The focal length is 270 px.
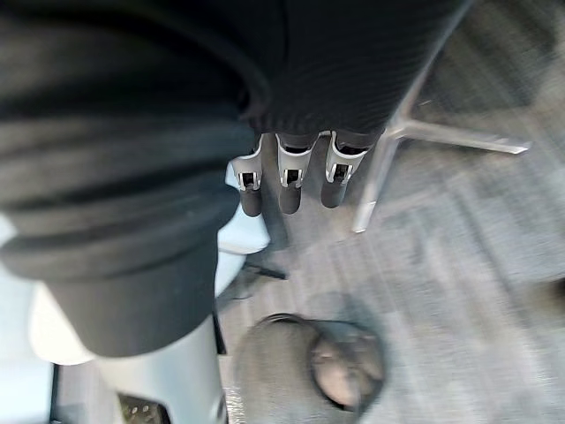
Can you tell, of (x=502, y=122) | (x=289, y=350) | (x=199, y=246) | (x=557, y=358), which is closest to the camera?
(x=199, y=246)

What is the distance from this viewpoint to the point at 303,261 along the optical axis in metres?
0.70

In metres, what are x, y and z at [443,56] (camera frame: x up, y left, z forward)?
(0.363, -0.365, 0.580)

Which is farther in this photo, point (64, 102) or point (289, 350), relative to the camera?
point (289, 350)

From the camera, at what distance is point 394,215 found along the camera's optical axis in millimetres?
583

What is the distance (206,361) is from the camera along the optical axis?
0.230 feet

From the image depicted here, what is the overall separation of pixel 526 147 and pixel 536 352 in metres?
0.34

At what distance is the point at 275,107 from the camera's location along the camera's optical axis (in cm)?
6.5

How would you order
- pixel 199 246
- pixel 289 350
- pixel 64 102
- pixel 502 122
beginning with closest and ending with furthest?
pixel 64 102
pixel 199 246
pixel 502 122
pixel 289 350

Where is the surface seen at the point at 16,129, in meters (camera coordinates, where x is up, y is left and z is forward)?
(0.014, 0.040, 0.040)

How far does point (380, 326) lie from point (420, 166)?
0.35 m

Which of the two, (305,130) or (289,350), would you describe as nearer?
(305,130)

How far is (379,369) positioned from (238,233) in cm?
39.5

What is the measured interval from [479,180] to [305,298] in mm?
446

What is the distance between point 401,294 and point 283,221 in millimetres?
359

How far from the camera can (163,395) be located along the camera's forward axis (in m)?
0.07

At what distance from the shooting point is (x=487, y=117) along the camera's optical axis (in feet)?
1.68

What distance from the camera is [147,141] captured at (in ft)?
0.15

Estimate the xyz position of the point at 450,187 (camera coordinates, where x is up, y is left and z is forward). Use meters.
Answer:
(0.070, -0.346, 0.531)

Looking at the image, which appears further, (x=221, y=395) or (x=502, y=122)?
(x=502, y=122)

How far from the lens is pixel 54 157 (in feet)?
0.14

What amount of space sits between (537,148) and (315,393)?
2.083ft

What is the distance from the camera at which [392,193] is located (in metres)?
0.59
